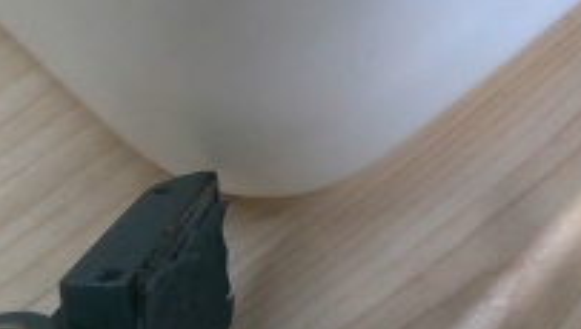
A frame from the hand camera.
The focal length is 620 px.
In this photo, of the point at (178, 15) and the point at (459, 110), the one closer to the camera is the point at (178, 15).
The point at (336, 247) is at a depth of 12 cm.
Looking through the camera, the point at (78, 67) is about 12 cm away.
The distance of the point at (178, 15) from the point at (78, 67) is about 4 cm.
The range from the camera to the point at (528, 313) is 11 cm.
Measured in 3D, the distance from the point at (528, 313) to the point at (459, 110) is 5 cm.
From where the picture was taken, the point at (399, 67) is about 11 cm away.
